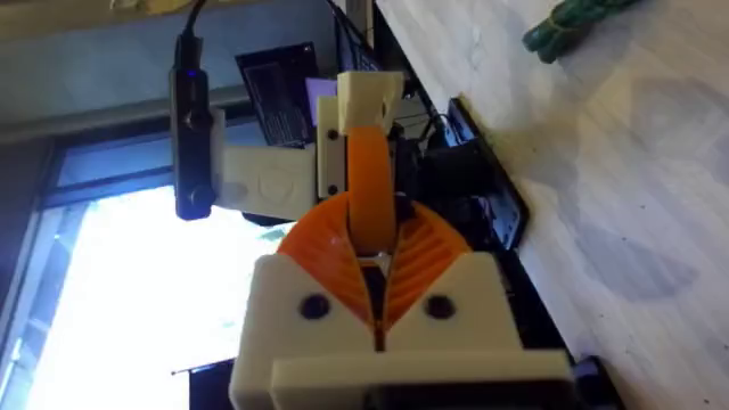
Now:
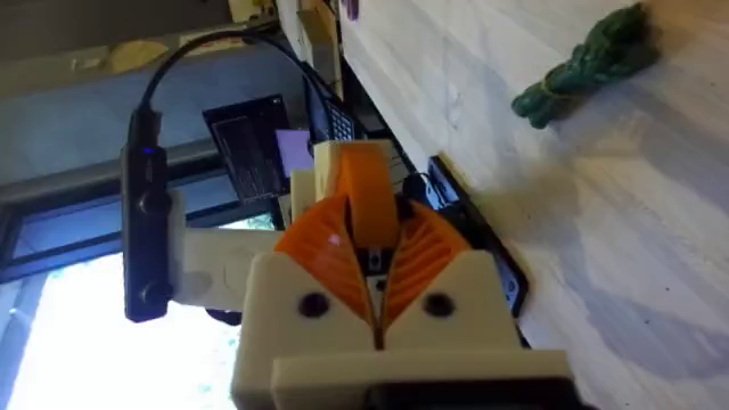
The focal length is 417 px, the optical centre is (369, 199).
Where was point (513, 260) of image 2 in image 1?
[516, 193]
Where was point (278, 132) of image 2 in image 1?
[308, 80]
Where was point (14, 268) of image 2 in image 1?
[58, 195]
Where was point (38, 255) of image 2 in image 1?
[81, 185]
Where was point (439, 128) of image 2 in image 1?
[461, 69]
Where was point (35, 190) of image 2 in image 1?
[77, 125]
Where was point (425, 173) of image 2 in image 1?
[445, 114]
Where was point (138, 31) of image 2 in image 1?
out of view
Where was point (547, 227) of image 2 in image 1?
[548, 158]
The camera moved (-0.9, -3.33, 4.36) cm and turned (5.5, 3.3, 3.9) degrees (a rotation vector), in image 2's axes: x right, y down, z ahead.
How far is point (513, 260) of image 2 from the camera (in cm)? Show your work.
In image 1: (516, 193)
Lens distortion: small
Corrected for the turn = (516, 193) rotated by (-5.5, -3.3, -3.9) degrees = (490, 224)
Parallax in y = 224 - 260 = -36 px
Pixels from centre = 224 - 199 = 25 px
Depth = (focal length * move down - pixels from centre * move ahead) / parallax = (417 * (-3.33) - 25 * 4.36) / (-36) = (-1388.61 - 109) / (-36) = -1497.61 / (-36) = 41.6 cm
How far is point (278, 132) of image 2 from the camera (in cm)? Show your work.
In image 1: (308, 80)
Lens distortion: small
Corrected for the turn = (308, 80) rotated by (-5.5, -3.3, -3.9) degrees = (278, 126)
Parallax in y = 126 - 132 = -6 px, too small to triangulate
Estimated depth: about 176.5 cm
